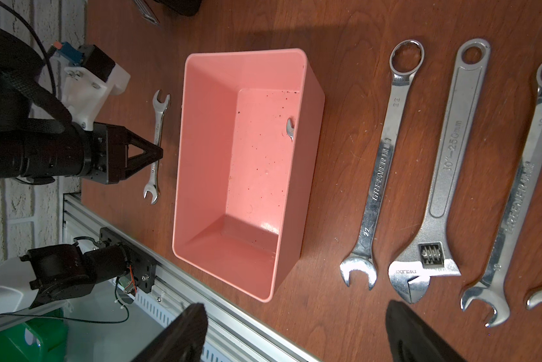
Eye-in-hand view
Lateral offset, tool tip to the storage box @ [206, 142]? Roughly is fine.
Roughly 13cm to the left for the storage box @ [206, 142].
Range to the storage box @ [206, 142]? Roughly is fine.
About 28cm.
